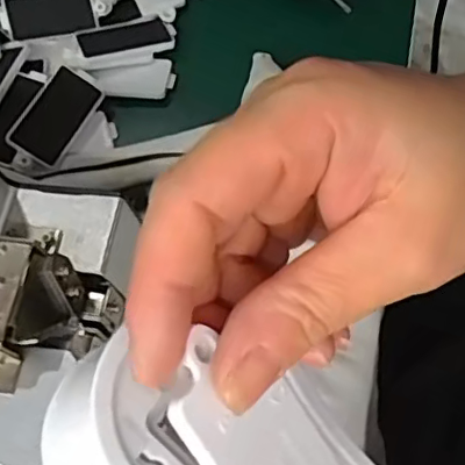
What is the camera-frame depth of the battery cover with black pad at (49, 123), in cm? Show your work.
Opposite edges: (88, 78), (28, 156)
Actual size parallel to the image plane: about 6.1 cm
Size in the image = sqrt((88 - 28)^2 + (156 - 78)^2) = 98 px
Focal length: about 670 px
Distance from the camera = focal length * actual size / size in the image = 670 * 6.1 / 98 = 41.7 cm
